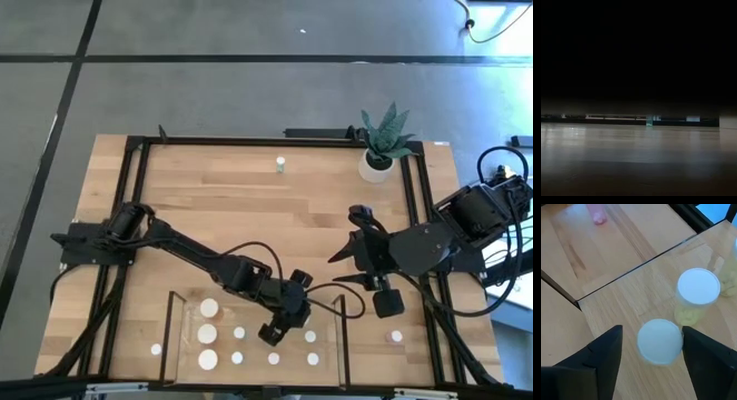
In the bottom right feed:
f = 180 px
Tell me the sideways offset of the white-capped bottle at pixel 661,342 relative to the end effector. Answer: Right 0.4 cm
